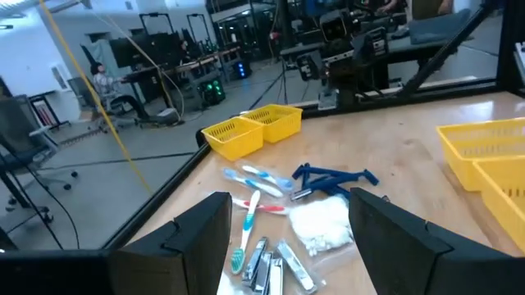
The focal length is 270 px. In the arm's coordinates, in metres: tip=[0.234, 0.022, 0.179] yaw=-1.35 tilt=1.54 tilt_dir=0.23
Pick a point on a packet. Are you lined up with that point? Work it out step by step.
Packet: at (322, 223)
Spot straight below the gripper: below the picture
Gap right in the picture ≈ 0.030 m
Gap up in the picture ≈ 0.183 m
Picture right, in the arm's axes = (cos(yaw), sin(yaw)) = (cos(-1.35), sin(-1.35)) = (0.219, -0.976)
Picture up, in the arm's axes = (-sin(yaw), cos(yaw)) = (0.976, 0.219)
Move = gap right * picture right + gap up * picture up = 0.030 * (0.219, -0.976) + 0.183 * (0.976, 0.219) = (0.185, 0.011) m
Target = tip + move = (0.234, 0.022) + (0.185, 0.011) = (0.419, 0.033) m
Length of the move = sqrt(0.185^2 + 0.011^2) = 0.185 m
Lined up (within 0.02 m)? 0.185 >= 0.02, so no
